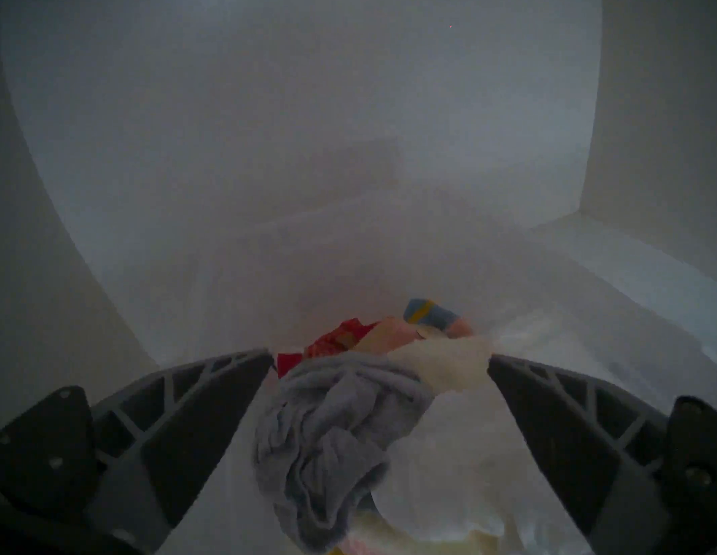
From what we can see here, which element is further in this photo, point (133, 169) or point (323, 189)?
point (323, 189)

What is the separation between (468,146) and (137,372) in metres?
0.65

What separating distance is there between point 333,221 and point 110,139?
32.2 centimetres

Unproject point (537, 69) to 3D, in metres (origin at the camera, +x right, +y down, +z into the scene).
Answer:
(0.317, -0.371, 0.508)

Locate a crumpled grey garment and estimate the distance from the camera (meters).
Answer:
(338, 440), 0.237 meters

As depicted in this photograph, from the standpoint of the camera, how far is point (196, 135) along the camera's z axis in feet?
1.29

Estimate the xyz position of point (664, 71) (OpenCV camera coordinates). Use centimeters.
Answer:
(54.3, -36.6, 42.7)

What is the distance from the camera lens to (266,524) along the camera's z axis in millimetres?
319

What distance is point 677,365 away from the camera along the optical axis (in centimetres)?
35.5

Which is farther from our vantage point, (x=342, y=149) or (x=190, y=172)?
(x=342, y=149)

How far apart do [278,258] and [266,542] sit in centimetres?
37.4

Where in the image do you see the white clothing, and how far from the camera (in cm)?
(455,481), 21.3 cm

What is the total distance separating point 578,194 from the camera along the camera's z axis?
0.72 meters

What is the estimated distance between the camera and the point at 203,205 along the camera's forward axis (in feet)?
1.45

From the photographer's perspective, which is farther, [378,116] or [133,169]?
[378,116]

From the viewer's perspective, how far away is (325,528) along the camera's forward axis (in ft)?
0.70

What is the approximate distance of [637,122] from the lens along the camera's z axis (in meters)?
0.52

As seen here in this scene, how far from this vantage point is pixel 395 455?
0.24 m

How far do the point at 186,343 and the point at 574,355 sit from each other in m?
0.60
